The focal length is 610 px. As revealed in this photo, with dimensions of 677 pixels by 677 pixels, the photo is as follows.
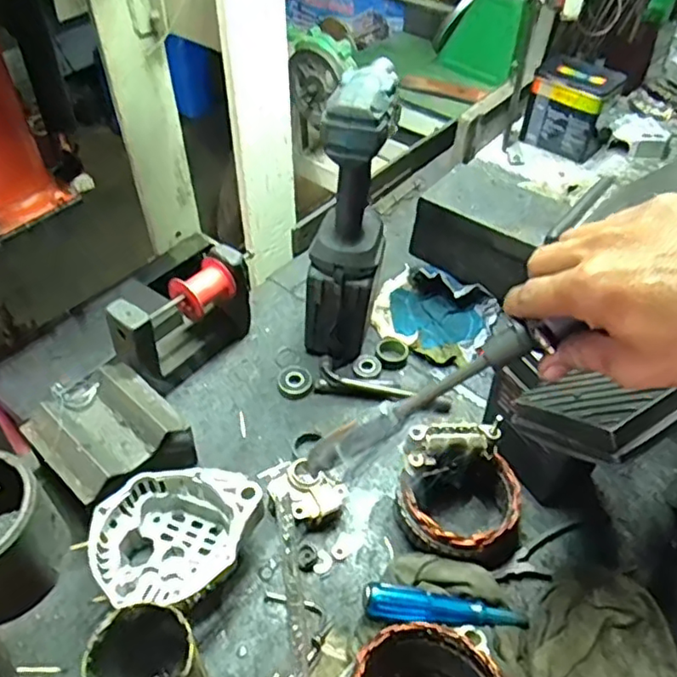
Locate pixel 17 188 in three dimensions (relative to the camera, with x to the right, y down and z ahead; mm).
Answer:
(-406, -190, 764)

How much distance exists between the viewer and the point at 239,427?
700mm

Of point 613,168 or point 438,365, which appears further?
point 613,168

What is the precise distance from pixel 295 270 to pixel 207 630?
0.499m

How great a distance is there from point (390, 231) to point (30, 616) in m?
0.706

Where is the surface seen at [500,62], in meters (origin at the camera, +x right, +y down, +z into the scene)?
(0.372, -0.634, 1.393)

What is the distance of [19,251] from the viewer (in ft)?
6.888

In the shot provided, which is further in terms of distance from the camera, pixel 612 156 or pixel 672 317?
pixel 612 156

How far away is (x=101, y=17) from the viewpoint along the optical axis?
936 millimetres

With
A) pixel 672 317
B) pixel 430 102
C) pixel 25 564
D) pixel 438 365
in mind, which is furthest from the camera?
pixel 430 102

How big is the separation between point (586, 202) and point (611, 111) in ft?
1.754

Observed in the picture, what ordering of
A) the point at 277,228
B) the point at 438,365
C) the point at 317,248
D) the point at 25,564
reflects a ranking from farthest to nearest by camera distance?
the point at 277,228 → the point at 438,365 → the point at 317,248 → the point at 25,564

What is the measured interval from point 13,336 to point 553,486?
1109 millimetres

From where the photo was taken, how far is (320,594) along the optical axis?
1.881 ft

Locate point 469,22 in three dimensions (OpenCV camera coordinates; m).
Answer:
(0.305, -0.735, 1.409)

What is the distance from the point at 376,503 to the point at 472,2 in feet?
4.000

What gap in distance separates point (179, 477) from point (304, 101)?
80.5 cm

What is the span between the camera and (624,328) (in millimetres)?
291

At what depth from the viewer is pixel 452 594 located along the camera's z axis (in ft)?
1.787

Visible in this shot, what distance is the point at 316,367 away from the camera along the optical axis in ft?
2.472

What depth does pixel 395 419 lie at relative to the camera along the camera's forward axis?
1.317ft

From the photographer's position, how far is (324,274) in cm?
68.4
